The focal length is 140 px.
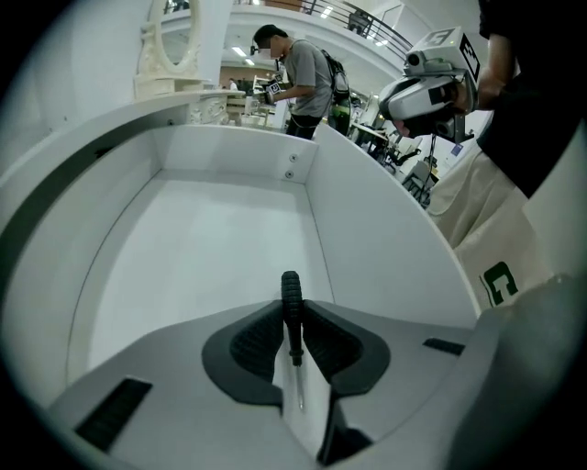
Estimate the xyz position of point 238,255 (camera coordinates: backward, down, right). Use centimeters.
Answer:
(-13.9, 2.4, -5.8)

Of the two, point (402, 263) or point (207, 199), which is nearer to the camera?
point (402, 263)

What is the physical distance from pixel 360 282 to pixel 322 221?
0.10 meters

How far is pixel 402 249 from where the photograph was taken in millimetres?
75

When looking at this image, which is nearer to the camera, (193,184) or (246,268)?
(246,268)

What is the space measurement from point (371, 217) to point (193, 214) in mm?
195

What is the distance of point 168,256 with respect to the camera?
0.11 metres

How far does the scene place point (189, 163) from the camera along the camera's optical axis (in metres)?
0.20

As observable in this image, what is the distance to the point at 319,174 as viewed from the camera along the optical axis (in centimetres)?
20.2

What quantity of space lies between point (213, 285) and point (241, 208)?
0.348ft

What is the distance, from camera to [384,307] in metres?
0.08

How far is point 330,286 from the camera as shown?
0.477 ft

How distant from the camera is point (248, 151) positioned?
0.20 metres

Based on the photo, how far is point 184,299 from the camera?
0.316 feet

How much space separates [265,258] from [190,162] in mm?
219

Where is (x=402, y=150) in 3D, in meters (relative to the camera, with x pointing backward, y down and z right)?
(-2.183, -1.685, 2.214)

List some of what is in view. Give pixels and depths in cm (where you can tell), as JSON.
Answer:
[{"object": "person", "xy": [303, 78]}, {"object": "small screwdriver", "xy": [291, 303], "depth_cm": 10.2}]

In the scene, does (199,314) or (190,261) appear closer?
(199,314)
